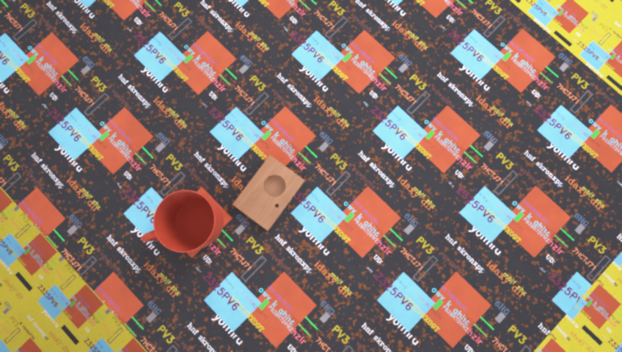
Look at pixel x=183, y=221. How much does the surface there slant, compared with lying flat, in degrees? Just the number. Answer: 0
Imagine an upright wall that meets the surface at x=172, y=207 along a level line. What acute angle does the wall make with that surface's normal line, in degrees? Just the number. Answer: 85
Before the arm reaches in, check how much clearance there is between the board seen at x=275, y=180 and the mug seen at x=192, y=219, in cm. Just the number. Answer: 1.9
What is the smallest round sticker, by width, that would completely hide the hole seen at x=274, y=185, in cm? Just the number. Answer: 3.4
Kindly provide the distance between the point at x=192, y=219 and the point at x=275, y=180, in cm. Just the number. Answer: 14.1
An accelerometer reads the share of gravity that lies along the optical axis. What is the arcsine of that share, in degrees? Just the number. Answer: 82
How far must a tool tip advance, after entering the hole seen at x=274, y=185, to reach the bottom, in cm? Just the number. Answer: 0.9
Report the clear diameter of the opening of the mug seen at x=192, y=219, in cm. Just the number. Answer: 8.2
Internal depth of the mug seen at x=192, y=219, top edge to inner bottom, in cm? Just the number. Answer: 6.8
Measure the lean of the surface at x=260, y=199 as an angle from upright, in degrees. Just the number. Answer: 90
